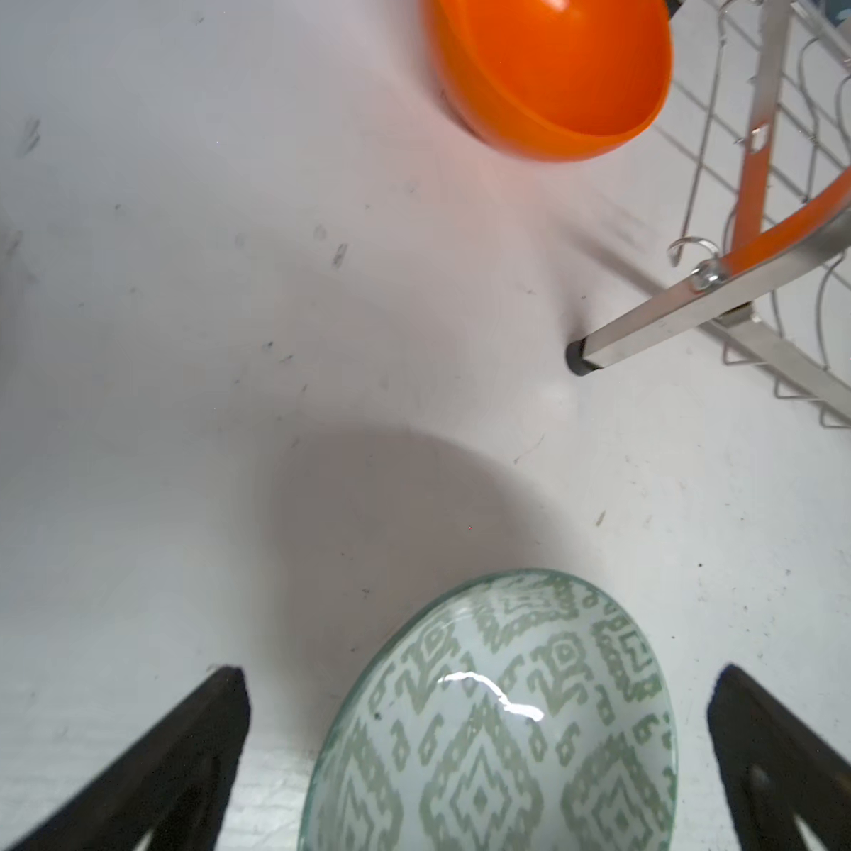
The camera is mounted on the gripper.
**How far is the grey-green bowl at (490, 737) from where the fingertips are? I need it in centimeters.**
11.5 centimeters

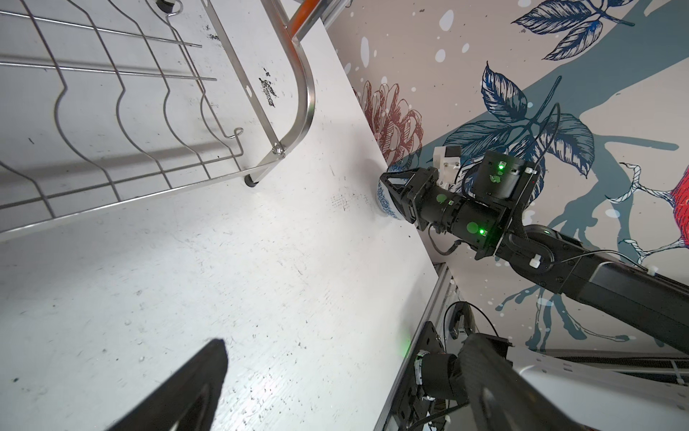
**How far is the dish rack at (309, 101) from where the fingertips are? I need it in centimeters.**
19.5 centimeters

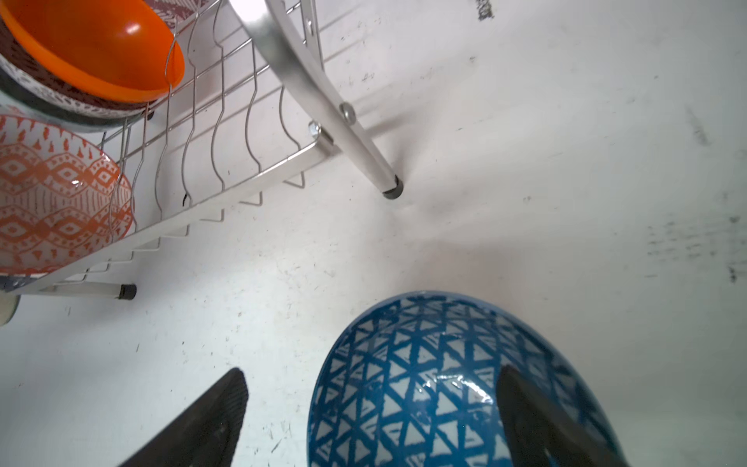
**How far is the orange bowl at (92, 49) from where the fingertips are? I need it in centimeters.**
34.1 centimeters

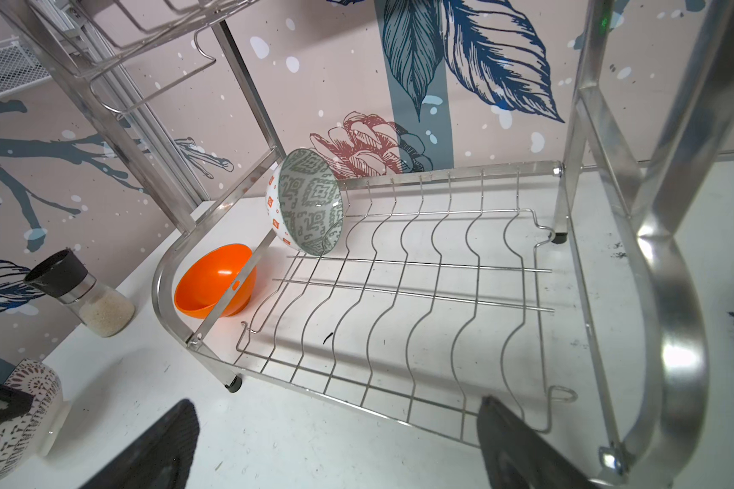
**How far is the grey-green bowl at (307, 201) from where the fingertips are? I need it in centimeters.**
31.3 centimeters

